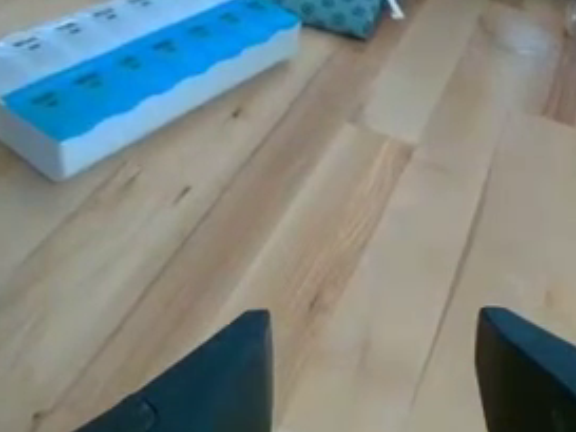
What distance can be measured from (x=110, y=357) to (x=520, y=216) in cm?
22.4

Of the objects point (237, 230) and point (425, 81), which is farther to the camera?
point (425, 81)

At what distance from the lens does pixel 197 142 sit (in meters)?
0.377

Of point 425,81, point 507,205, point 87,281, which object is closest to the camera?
point 87,281

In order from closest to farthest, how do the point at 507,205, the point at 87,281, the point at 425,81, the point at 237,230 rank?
the point at 87,281, the point at 237,230, the point at 507,205, the point at 425,81

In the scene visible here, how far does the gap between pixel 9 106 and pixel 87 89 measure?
0.037 m

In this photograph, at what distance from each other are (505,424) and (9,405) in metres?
0.209

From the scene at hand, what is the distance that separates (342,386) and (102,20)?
251mm

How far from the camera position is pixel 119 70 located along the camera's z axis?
1.177 feet

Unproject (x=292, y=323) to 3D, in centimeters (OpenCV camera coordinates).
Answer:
(0.2, 4.6, 29.3)

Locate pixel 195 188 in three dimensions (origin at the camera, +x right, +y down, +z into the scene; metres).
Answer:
(-0.047, -0.014, 0.348)

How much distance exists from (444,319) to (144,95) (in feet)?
0.605

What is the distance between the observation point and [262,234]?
1.083 ft

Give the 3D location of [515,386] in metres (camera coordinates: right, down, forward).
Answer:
(0.030, 0.022, 0.088)

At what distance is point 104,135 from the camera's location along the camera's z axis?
338 millimetres

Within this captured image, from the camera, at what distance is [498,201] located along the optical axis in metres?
0.373

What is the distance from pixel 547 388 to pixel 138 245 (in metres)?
0.256

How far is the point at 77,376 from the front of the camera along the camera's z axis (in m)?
0.263

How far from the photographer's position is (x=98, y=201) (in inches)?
13.12

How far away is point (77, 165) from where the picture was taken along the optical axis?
0.334 meters

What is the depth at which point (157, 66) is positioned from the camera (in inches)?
14.51

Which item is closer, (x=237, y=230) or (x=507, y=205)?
(x=237, y=230)

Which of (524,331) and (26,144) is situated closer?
(524,331)
